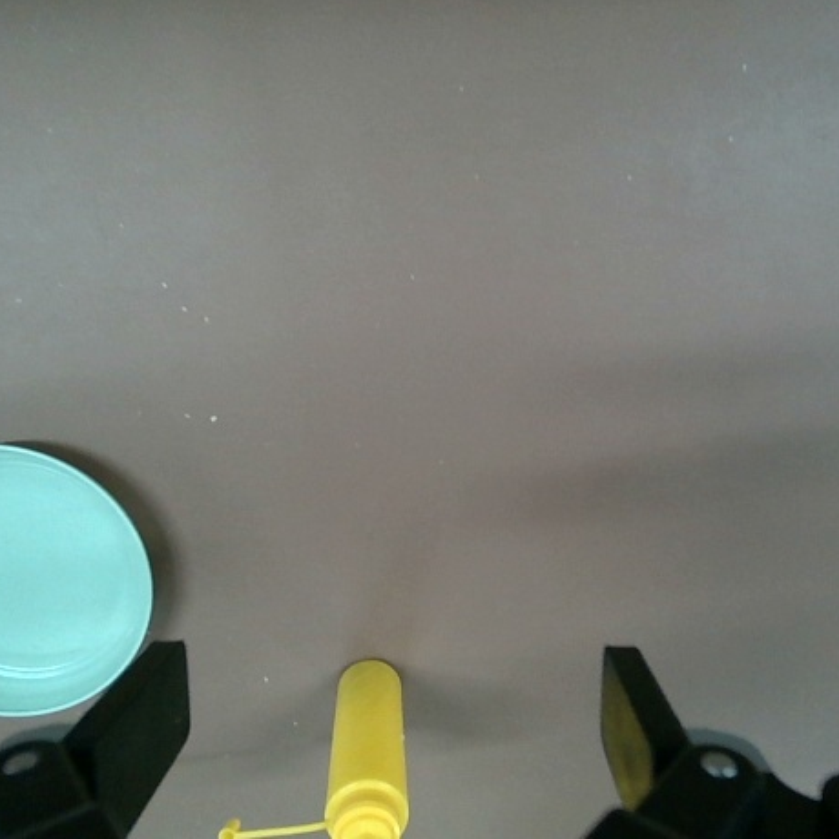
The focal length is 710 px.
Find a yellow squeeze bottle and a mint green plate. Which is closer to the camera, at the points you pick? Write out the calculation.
Yellow squeeze bottle: at (365, 770), depth ≈ 41.1 cm
Mint green plate: at (10, 582), depth ≈ 50.0 cm
Compare the depths: 41.1 < 50.0
Closer to the camera: yellow squeeze bottle
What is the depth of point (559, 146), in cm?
46.9
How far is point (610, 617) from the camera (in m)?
0.532
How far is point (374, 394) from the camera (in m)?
0.493
